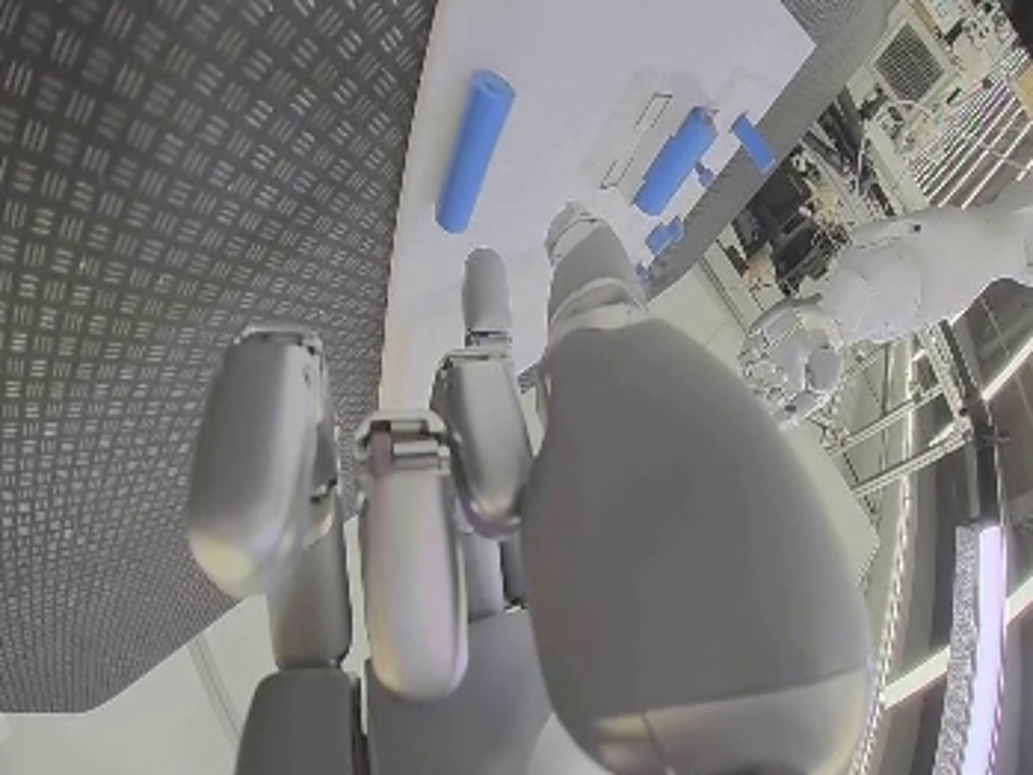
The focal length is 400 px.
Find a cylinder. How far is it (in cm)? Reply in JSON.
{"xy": [478, 149], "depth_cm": 13.9}
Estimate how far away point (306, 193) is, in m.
0.115
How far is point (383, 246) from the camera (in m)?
0.168
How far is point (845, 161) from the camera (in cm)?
65.8
